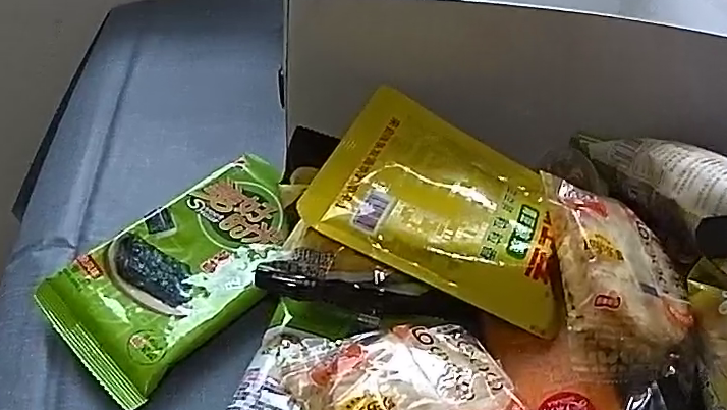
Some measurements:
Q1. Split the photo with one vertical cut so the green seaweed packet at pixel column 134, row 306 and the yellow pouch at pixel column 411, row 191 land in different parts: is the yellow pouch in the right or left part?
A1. right

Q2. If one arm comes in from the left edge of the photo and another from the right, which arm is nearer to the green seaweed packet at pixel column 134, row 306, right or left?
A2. left

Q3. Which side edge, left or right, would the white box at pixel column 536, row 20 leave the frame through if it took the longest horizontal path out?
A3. left

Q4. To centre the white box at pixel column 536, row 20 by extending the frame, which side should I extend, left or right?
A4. right

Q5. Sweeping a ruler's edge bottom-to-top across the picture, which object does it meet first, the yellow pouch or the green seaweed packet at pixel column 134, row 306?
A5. the green seaweed packet

